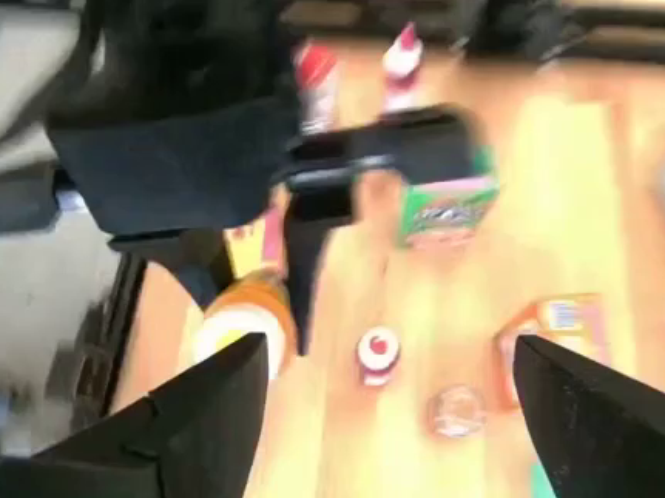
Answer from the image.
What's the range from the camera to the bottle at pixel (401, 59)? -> Roughly 46.5 cm.
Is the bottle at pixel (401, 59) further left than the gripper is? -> No.
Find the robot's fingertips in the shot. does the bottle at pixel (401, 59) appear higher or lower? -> Higher.
